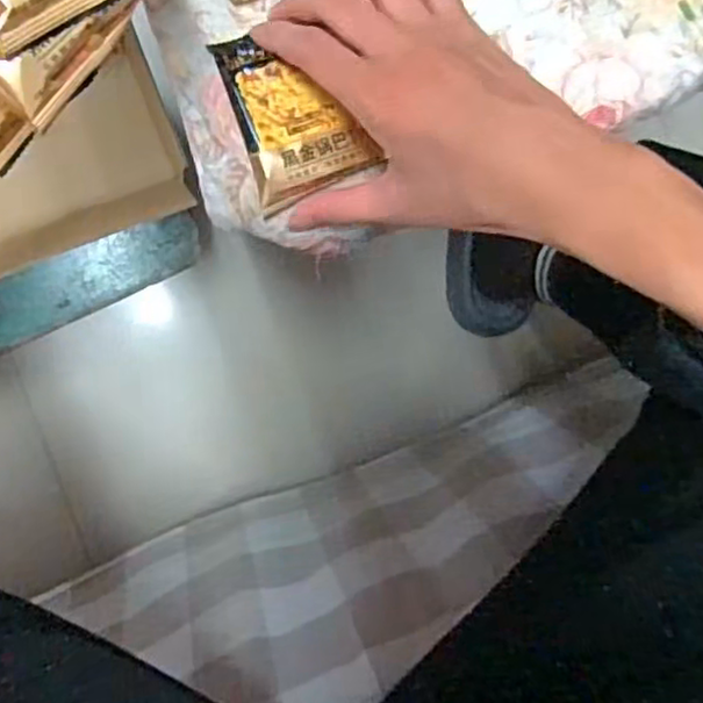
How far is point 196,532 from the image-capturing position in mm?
768

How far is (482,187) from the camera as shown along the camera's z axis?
0.332m

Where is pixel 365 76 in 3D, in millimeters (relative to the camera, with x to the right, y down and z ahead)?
(6, -123, 330)

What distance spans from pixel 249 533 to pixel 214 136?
456 mm

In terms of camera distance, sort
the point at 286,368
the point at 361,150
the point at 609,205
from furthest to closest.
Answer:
1. the point at 286,368
2. the point at 361,150
3. the point at 609,205

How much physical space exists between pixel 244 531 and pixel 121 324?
0.270m

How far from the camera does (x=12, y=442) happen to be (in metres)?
0.828

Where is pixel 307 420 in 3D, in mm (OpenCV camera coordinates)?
(-56, 74, 907)

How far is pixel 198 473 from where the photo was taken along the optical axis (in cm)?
88.9

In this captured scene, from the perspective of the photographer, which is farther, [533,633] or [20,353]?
[20,353]

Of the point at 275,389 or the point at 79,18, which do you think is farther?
the point at 275,389

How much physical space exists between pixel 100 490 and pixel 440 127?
679mm

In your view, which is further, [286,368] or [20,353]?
[286,368]

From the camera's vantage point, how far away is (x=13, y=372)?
2.686ft

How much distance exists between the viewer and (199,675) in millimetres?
576

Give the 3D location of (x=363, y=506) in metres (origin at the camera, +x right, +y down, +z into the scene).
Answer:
(0.006, 0.135, 0.744)

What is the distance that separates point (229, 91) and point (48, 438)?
0.594m

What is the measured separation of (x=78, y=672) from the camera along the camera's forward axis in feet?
1.459

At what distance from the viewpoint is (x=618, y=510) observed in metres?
0.493

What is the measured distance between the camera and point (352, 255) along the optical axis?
2.932 ft

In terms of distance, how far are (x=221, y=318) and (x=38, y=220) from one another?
0.335m

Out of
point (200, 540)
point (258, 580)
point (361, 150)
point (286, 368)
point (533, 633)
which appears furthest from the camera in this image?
point (286, 368)

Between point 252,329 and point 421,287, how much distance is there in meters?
0.203
